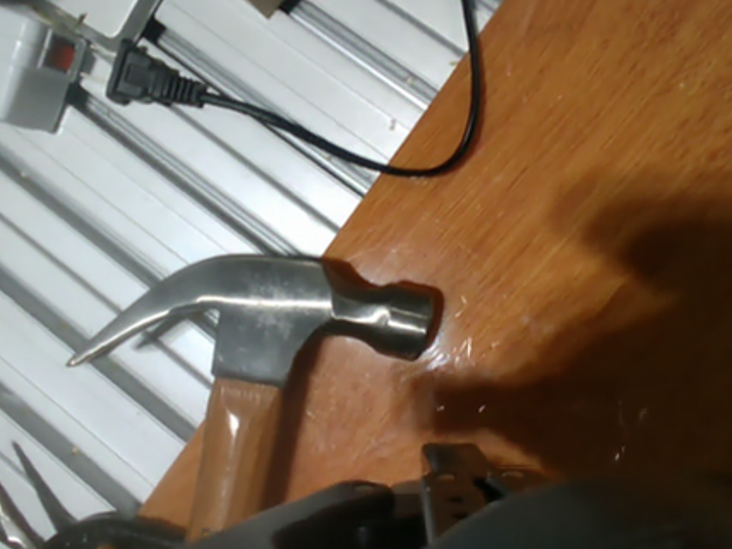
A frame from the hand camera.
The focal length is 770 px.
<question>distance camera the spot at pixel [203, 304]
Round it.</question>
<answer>29cm</answer>
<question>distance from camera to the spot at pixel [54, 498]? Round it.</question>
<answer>35cm</answer>
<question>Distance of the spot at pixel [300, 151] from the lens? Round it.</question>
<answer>34cm</answer>
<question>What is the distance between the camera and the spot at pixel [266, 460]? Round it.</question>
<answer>30cm</answer>
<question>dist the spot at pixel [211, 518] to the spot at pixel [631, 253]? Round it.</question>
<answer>19cm</answer>
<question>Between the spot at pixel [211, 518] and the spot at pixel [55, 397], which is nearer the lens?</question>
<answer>the spot at pixel [211, 518]</answer>
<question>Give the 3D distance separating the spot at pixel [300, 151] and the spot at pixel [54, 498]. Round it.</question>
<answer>20cm</answer>
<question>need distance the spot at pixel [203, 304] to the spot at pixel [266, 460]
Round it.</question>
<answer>7cm</answer>
